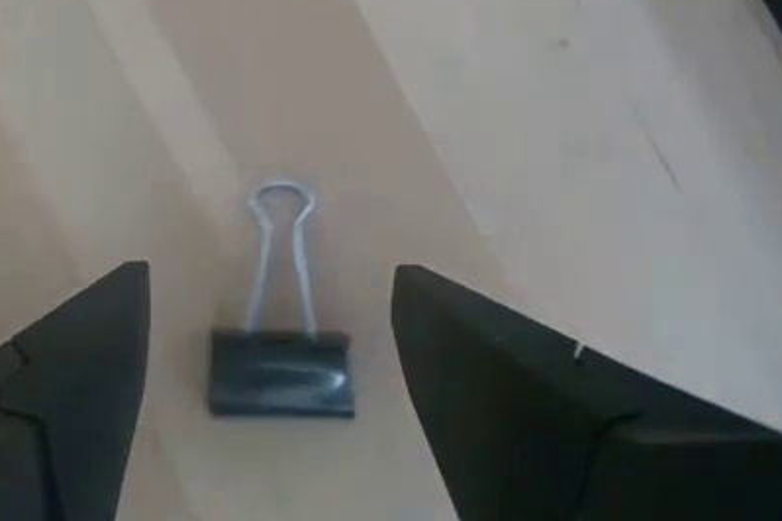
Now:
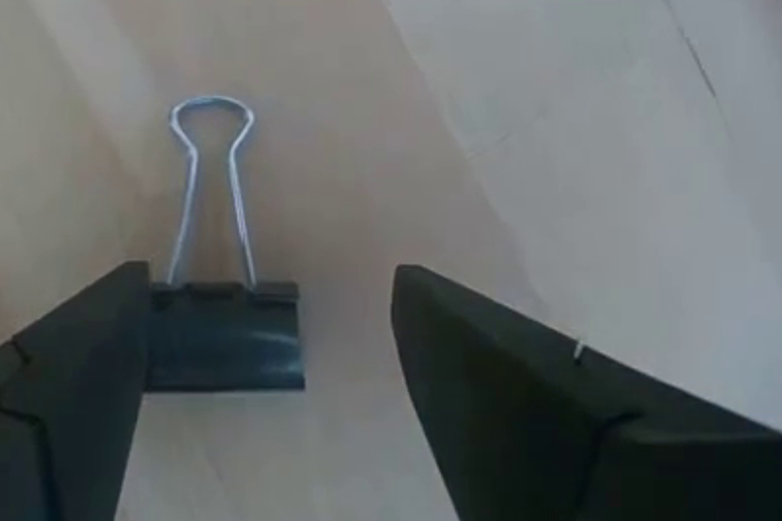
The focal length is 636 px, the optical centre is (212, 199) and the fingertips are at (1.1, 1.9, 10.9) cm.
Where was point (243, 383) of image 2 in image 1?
[299, 413]
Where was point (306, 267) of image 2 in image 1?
[356, 322]
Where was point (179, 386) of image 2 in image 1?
[244, 415]
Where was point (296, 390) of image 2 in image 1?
[346, 421]
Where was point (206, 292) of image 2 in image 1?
[273, 338]
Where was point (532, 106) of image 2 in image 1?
[533, 195]
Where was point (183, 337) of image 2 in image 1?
[250, 374]
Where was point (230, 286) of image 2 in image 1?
[293, 335]
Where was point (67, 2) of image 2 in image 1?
[171, 105]
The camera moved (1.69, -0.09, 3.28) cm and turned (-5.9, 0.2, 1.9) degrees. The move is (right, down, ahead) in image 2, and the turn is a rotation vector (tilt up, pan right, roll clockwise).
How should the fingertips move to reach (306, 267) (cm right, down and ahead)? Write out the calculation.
In image 1: (356, 322)
Lens distortion: small
Corrected for the turn = (356, 322) rotated by (5.9, -0.2, -1.9) degrees = (355, 250)
Parallax in x = 355 − 306 = 49 px
Pixels from centre = 355 − 212 = 143 px
Depth = (focal length × move right − pixels from centre × move ahead) / parallax = (636 × 1.69 − 143 × 3.28) / 49 = (1074.84 − 469.04) / 49 = 605.8 / 49 = 12.4 cm
Right of the camera = (x − centre x) × depth / focal length = (306 − 212) × 12.4 / 636 = 1.8 cm
Down from the camera = (y − centre y) × depth / focal length = (267 − 199) × 12.4 / 636 = 1.3 cm
From the fingertips = (right, down, depth) − fingertips = (1.8, 1.3, 12.4) − (1.1, 1.9, 10.9) = (0.7, -0.6, 1.5) cm
Between the fingers? maybe
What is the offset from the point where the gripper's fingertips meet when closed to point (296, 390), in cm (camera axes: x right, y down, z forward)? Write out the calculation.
In image 1: (346, 421)
Lens distortion: small
Corrected for the turn = (346, 421) rotated by (5.9, -0.2, -1.9) degrees = (346, 345)
Parallax in x = 346 − 296 = 50 px
Pixels from centre = 346 − 212 = 134 px
Depth = (focal length × move right − pixels from centre × move ahead) / parallax = (636 × 1.69 − 134 × 3.28) / 50 = (1074.84 − 439.52) / 50 = 635.32 / 50 = 12.7 cm
Right of the camera = (x − centre x) × depth / focal length = (296 − 212) × 12.7 / 636 = 1.7 cm
Down from the camera = (y − centre y) × depth / focal length = (390 − 199) × 12.7 / 636 = 3.8 cm
From the fingertips = (right, down, depth) − fingertips = (1.7, 3.8, 12.7) − (1.1, 1.9, 10.9) = (0.6, 1.9, 1.8) cm
Between the fingers? no
